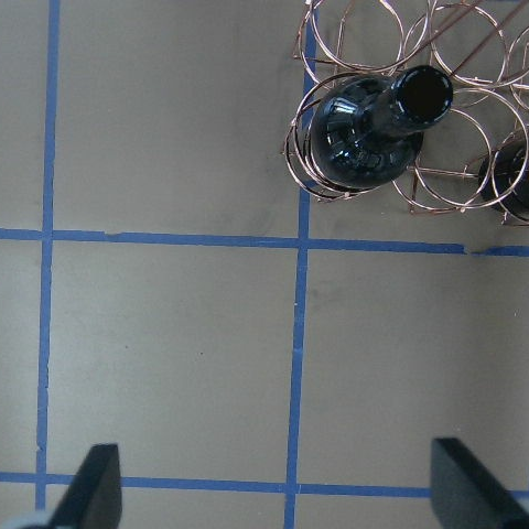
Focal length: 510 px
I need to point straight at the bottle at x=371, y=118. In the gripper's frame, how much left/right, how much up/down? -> Right by 2.5in / up by 4.9in.
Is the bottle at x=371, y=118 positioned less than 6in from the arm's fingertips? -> No.
